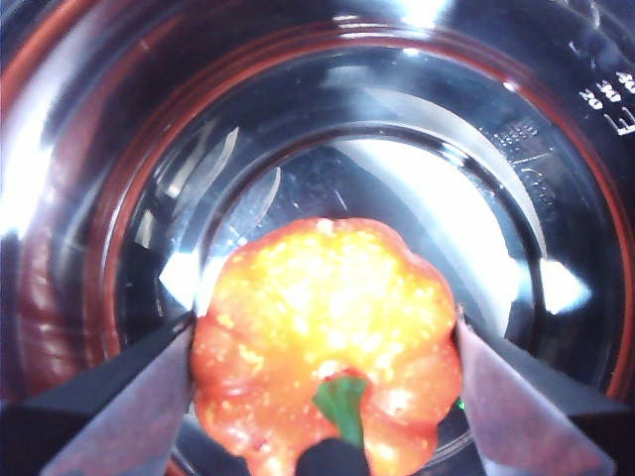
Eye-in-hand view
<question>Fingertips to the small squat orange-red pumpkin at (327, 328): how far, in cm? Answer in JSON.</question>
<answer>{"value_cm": 2.7}</answer>
